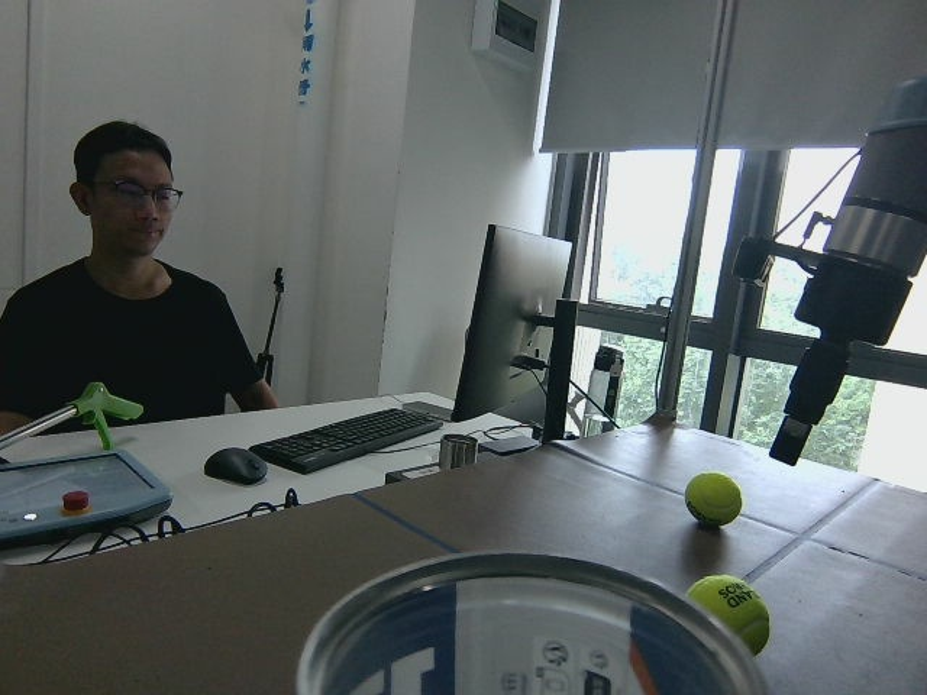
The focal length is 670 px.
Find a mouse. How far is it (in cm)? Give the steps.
Position in the image: (233, 464)
Edge pixels: (207, 459), (265, 470)
Size in pixels = sqrt((265 - 207)**2 + (470 - 459)**2) = 59 px
Real size ~ 9.5 cm
Depth = focal length * real size / size in pixels = 670 * 9.5 / 59 = 107.9 cm
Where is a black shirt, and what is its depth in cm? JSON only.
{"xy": [168, 354], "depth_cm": 146.5}
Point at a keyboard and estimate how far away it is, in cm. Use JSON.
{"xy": [320, 448], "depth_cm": 123.3}
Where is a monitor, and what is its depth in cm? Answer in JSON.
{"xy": [523, 268], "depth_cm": 117.1}
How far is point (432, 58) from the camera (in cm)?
239.3
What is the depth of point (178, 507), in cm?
95.8
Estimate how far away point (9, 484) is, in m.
0.91
